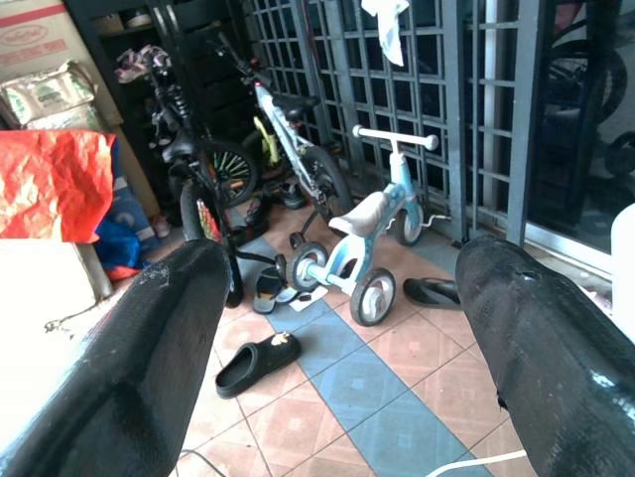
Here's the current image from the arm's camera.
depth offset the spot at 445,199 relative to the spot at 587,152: 25.0 cm
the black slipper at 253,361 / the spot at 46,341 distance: 92.6 cm
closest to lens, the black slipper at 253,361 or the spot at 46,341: the black slipper at 253,361
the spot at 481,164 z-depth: 123.4 cm
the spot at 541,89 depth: 105.6 cm
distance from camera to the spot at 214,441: 100.8 cm
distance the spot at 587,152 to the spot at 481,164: 27.8 cm
